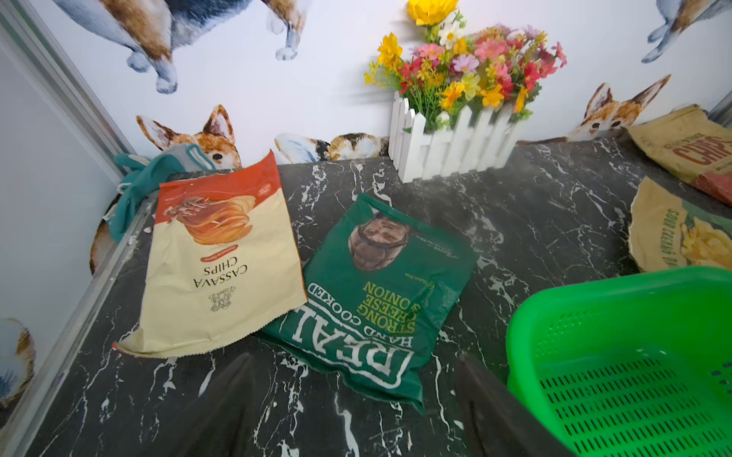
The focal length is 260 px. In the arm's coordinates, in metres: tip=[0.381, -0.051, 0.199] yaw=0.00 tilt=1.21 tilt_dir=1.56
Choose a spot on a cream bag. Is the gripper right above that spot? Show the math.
Cream bag: pixel (221, 277)
Going straight down, the gripper lands at: (354, 431)
Error right in the picture ≈ -0.170 m
Error up in the picture ≈ 0.147 m
Picture right, in the arm's axes = (cos(yaw), sin(yaw)) = (cos(0.00), sin(0.00)) = (1.000, 0.000)
Picture up, in the arm's axes = (-sin(yaw), cos(yaw)) = (0.000, 1.000)
Move = error right × picture right + error up × picture up = -0.170 × (1.000, 0.000) + 0.147 × (0.000, 1.000) = (-0.170, 0.147) m
New position = tip + move = (0.381, -0.051) + (-0.170, 0.147) = (0.211, 0.096) m
Length of the move = √((-0.170)² + 0.147²) = 0.225 m
Lined up (within 0.02 m)? 0.225 ≥ 0.02, so no
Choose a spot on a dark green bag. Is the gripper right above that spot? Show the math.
Dark green bag: pixel (379, 293)
Going straight down, the gripper lands at: (354, 431)
Error right in the picture ≈ 0.028 m
Error up in the picture ≈ 0.116 m
Picture right, in the arm's axes = (cos(yaw), sin(yaw)) = (cos(0.00), sin(0.00)) = (1.000, 0.000)
Picture up, in the arm's axes = (-sin(yaw), cos(yaw)) = (0.000, 1.000)
Move = error right × picture right + error up × picture up = 0.028 × (1.000, 0.000) + 0.116 × (0.000, 1.000) = (0.028, 0.116) m
New position = tip + move = (0.381, -0.051) + (0.028, 0.116) = (0.409, 0.065) m
Length of the move = √(0.028² + 0.116²) = 0.119 m
Lined up (within 0.02 m)? 0.119 ≥ 0.02, so no
